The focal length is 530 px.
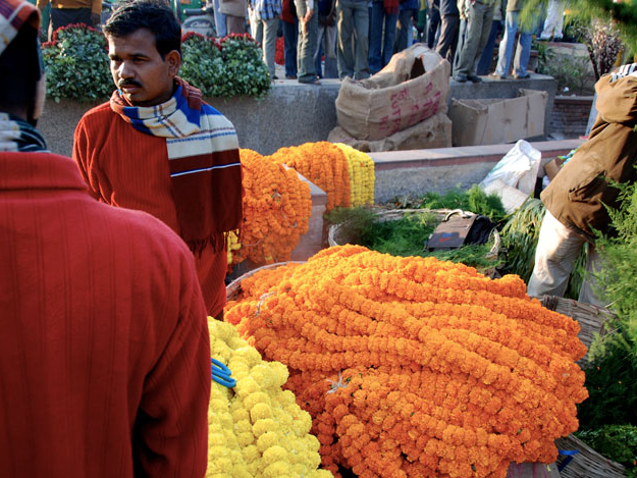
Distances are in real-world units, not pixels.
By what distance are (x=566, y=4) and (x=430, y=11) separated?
955 centimetres

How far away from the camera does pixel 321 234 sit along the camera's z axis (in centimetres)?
401

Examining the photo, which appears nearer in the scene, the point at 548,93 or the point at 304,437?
the point at 304,437

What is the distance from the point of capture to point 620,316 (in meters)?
1.75

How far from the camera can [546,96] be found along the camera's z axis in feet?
26.3

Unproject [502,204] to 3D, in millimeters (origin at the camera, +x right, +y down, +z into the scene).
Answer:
(1585, -298, 4561)

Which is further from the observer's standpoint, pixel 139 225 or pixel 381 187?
pixel 381 187

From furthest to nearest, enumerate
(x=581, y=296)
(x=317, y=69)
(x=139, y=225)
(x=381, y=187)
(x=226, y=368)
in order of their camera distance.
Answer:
(x=317, y=69)
(x=381, y=187)
(x=581, y=296)
(x=226, y=368)
(x=139, y=225)

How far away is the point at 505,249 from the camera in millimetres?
3852

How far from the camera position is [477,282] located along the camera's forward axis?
2.20m

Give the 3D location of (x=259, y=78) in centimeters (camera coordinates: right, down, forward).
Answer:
(-69, -187, 622)

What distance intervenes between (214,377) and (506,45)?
790 cm

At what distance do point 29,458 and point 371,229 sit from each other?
3374mm

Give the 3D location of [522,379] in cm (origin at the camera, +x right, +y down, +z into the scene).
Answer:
(71, 49, 184)

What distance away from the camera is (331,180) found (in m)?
4.23

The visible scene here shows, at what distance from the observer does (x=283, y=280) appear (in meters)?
2.45

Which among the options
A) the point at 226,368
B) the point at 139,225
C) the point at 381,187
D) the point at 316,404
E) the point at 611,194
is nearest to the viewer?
the point at 139,225

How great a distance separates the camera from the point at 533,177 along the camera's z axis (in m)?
4.76

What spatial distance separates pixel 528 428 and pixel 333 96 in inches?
229

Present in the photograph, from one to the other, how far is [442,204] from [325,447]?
3.08m

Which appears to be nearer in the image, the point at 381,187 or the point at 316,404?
the point at 316,404

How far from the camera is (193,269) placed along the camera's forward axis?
3.02 feet

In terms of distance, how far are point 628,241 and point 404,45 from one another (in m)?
7.34
